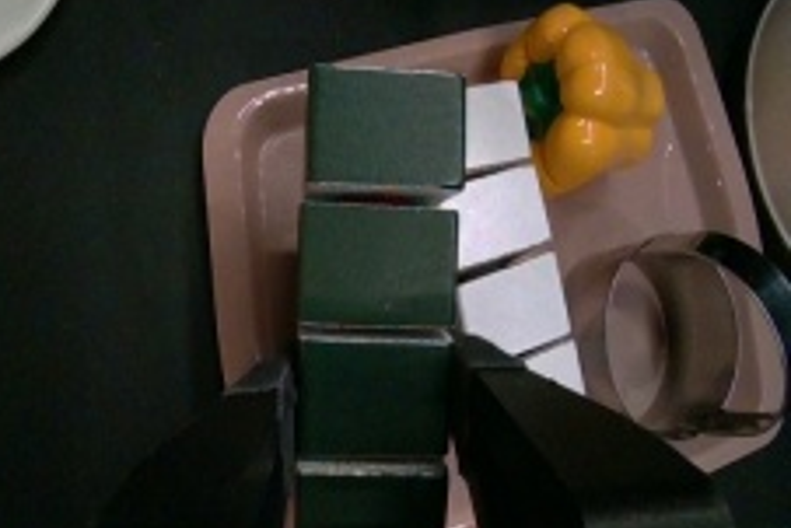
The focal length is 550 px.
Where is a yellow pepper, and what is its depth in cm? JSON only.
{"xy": [593, 106], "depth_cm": 16.6}
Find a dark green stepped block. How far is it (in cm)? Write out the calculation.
Location: (369, 131)
Edge pixels: (309, 132), (463, 132)
Apparent span = 463 - 309 = 154 px
Real span ≈ 3.3 cm
Depth = focal length · real span / apparent span = 550 · 3.3 / 154 = 11.8 cm
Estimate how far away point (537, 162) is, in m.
0.177
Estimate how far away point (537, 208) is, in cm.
16.7
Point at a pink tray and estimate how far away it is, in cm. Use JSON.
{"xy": [253, 152], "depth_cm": 18.4}
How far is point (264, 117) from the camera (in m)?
0.183
